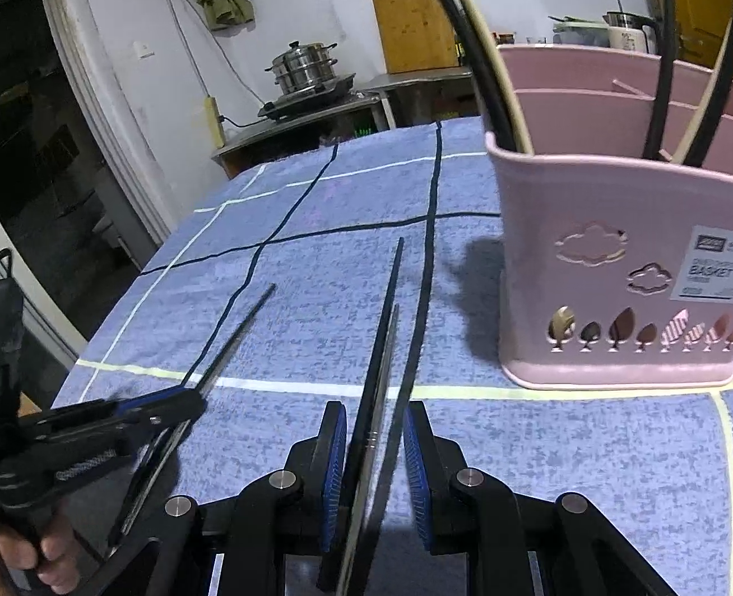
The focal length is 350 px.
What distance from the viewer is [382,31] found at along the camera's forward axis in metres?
1.183

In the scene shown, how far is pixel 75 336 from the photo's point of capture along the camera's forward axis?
2.617 feet

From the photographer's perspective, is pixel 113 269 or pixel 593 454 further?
pixel 113 269

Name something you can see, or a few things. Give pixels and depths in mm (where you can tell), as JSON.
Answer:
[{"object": "pink basket", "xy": [626, 220], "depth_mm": 82}, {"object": "dark doorway", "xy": [10, 119]}]

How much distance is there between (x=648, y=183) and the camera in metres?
0.071

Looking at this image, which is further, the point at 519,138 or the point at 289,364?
the point at 289,364

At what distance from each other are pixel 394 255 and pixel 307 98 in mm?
1119

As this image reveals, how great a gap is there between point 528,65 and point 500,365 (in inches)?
6.06

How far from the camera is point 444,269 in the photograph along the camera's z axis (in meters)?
0.226

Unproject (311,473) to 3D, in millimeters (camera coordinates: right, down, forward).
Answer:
(-14, 44, 79)

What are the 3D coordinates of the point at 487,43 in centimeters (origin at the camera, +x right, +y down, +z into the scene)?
(4.1, -8.9, 9.0)

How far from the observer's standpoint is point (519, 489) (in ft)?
0.367

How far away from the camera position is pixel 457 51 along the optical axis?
3.699 feet

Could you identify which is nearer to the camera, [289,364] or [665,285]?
[665,285]

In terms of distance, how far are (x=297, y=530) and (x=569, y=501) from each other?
0.063 meters

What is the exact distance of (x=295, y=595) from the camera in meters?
0.101

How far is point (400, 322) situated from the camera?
0.202m

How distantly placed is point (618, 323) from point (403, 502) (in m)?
0.115
